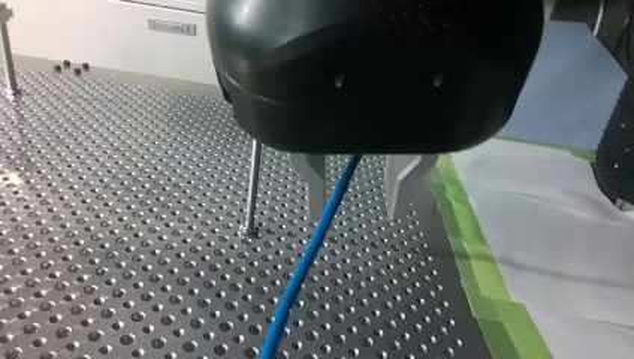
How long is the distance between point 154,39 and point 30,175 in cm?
81.9

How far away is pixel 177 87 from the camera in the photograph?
72.3 cm

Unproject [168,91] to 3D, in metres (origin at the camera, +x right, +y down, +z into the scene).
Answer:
(-0.237, -0.156, 0.700)

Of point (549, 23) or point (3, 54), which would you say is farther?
point (549, 23)

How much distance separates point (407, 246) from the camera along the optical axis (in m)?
0.444

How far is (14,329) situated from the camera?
29.0 cm

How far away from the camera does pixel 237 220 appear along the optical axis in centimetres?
43.6

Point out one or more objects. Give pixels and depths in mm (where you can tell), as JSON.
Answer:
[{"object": "cable", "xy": [314, 247]}, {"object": "post", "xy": [253, 186], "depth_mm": 399}]

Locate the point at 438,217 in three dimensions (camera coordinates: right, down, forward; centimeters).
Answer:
(13.0, 2.7, 50.5)

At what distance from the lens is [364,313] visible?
35.3cm

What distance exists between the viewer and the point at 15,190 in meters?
0.418

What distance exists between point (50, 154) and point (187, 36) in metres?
0.763

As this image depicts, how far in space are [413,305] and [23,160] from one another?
0.409 metres

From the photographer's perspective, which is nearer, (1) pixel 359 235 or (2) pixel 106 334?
(2) pixel 106 334

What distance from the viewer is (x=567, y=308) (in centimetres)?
40.4

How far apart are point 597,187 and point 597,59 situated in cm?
51.2

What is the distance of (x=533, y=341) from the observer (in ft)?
1.178

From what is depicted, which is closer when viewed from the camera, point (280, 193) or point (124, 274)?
point (124, 274)
